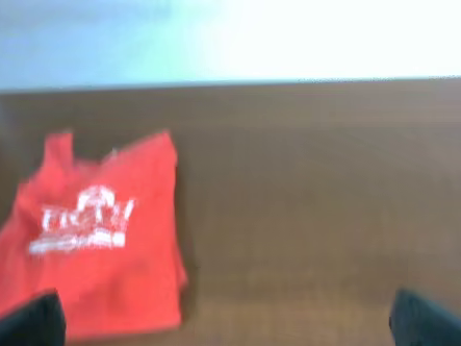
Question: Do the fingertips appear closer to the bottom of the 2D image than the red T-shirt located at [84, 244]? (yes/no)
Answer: Yes.

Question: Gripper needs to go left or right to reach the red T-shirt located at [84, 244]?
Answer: It's left for the red T-shirt located at [84, 244].

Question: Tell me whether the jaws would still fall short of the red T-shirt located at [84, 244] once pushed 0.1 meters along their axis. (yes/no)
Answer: yes

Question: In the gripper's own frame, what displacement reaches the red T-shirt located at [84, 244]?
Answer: The gripper should go 0.136 meters to the left, 0.115 meters down and 0.190 meters forward.

